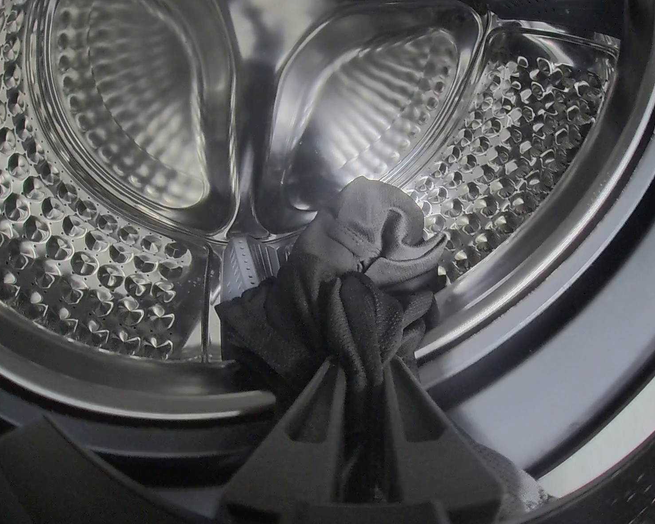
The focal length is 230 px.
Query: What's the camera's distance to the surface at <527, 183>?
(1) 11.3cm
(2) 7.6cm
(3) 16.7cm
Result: 3
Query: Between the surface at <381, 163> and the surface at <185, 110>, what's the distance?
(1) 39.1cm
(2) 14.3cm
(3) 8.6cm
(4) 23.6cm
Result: 4
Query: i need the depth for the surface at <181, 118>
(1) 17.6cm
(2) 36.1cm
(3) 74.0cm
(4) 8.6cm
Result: 1
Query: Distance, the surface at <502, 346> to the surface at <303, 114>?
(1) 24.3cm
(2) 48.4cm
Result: 1
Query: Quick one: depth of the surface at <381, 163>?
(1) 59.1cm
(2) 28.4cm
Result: 2
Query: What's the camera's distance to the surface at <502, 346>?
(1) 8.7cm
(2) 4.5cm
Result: 1
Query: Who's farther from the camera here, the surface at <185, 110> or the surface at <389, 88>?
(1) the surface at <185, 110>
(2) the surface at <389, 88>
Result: 2
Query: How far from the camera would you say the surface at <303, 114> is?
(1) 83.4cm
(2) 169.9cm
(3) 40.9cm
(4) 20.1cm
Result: 4
